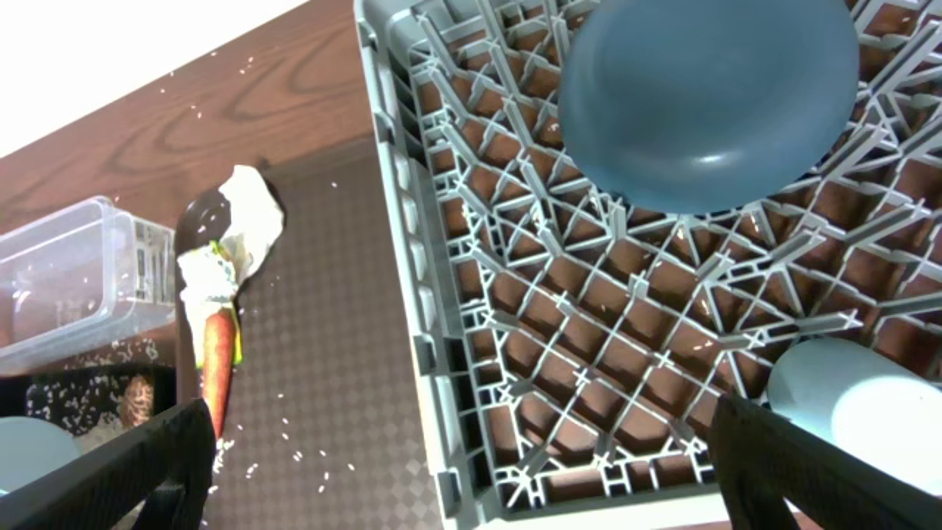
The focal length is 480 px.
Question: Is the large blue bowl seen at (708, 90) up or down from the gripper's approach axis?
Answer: up

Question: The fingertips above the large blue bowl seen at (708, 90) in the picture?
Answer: no

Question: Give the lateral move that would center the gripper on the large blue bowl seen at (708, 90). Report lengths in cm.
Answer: 15.3cm to the right

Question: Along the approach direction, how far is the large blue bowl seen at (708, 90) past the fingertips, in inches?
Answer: about 9.9in

